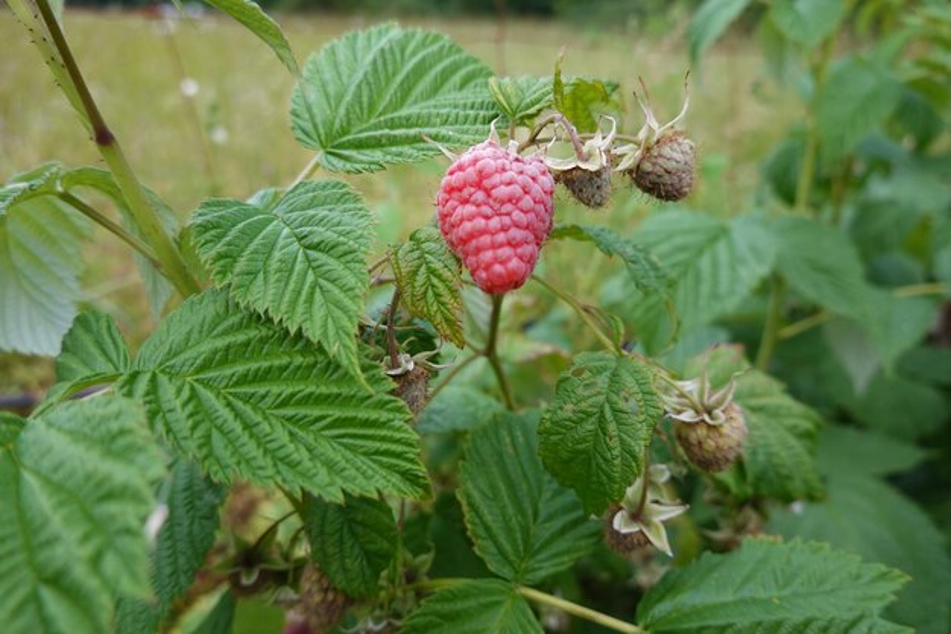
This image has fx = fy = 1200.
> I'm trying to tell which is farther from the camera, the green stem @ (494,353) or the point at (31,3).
the green stem @ (494,353)
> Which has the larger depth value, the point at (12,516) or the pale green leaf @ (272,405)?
the pale green leaf @ (272,405)
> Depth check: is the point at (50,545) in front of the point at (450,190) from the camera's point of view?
yes
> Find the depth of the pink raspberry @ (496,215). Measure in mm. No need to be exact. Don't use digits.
one hundred seventy-eight millimetres
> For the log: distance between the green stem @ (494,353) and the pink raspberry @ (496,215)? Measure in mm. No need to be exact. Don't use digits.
sixty millimetres
